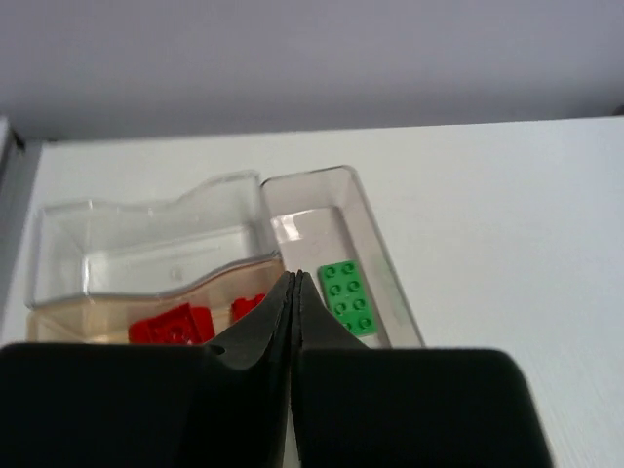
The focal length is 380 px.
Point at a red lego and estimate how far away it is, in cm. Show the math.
Position in the image: (182, 326)
Opposite edges: (133, 323), (213, 323)
Span in pixels = 213 - 133 = 80 px
Physical span ≈ 6.0 cm
Depth = focal length · physical span / span in pixels = 380 · 6.0 / 80 = 28.5 cm
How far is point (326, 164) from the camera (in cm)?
39.0
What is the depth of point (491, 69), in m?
0.420
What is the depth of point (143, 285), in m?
0.315
